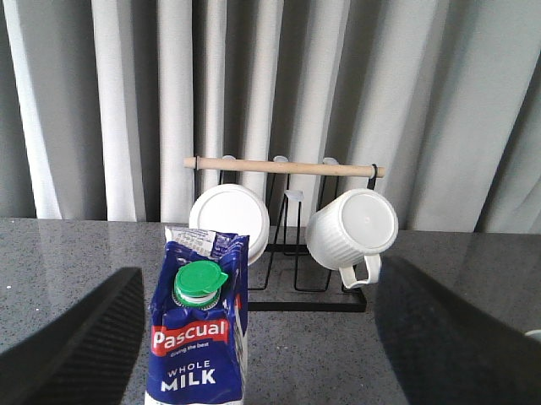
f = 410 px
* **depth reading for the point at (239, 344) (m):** 0.282
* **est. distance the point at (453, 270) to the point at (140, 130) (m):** 0.527
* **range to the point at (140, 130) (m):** 0.630
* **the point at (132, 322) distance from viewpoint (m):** 0.099
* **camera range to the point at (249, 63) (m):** 0.592
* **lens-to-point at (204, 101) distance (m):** 0.599
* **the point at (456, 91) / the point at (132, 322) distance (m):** 0.660
